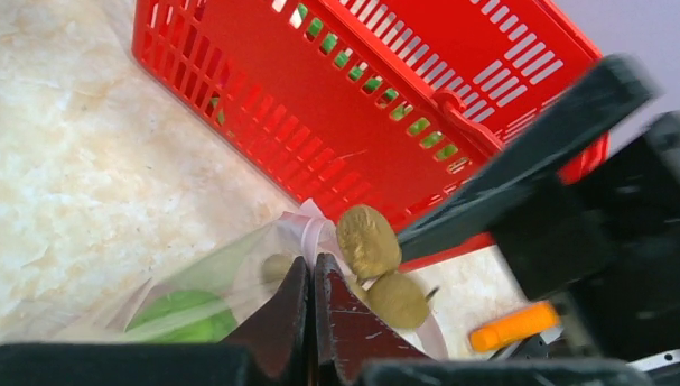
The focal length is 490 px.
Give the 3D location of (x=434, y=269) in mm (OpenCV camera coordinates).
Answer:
(118, 97, 616)

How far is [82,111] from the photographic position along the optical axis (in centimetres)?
45.5

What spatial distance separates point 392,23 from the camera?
0.643 m

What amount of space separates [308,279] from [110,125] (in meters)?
0.415

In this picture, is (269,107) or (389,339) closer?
(389,339)

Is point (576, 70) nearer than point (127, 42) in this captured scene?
No

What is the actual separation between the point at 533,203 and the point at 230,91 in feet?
1.094

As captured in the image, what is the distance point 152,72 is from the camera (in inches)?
19.85

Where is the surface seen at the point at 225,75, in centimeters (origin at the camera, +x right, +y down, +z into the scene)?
(-11.0, -11.2, 46.0)

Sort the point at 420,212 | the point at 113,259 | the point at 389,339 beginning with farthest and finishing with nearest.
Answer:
the point at 420,212 → the point at 113,259 → the point at 389,339

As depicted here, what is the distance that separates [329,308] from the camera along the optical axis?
0.326 ft

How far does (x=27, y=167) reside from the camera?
1.320 ft

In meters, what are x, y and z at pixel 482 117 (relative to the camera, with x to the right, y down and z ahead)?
(0.193, -0.103, 0.671)

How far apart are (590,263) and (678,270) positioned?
30 mm

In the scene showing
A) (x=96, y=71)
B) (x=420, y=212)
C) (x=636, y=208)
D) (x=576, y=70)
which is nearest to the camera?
(x=636, y=208)

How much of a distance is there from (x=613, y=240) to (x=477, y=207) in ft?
0.182

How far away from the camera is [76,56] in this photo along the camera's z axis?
1.572 feet

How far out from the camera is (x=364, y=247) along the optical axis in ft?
0.584

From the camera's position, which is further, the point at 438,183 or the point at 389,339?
the point at 438,183

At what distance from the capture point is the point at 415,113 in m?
0.377

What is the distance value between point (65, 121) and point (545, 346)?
2.032 feet

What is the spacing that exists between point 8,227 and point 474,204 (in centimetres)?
36.8

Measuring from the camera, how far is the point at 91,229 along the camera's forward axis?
40.8 centimetres
